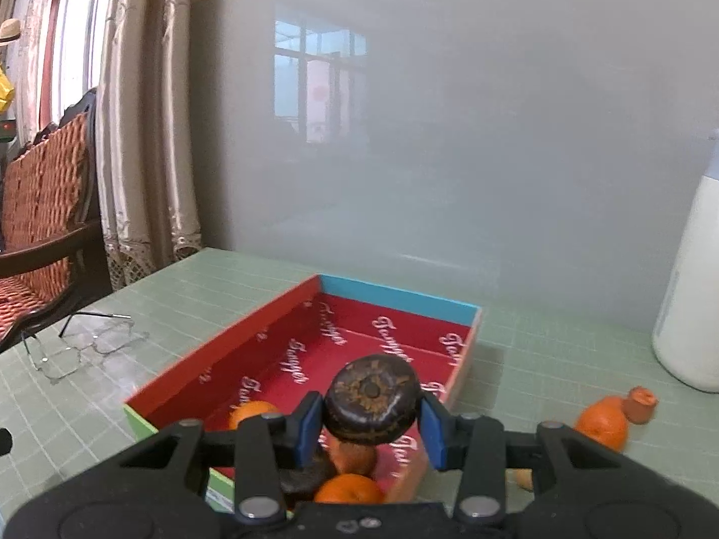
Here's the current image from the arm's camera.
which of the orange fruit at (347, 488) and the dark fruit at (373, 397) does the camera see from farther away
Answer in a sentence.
Comparing how far the orange fruit at (347, 488) and the dark fruit at (373, 397) are from the camera, the farther is the orange fruit.

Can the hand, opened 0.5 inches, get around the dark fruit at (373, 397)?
no

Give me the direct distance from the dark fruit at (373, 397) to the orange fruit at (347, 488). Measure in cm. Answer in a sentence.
Going straight from the dark fruit at (373, 397) to the orange fruit at (347, 488) covers 8.0 centimeters.

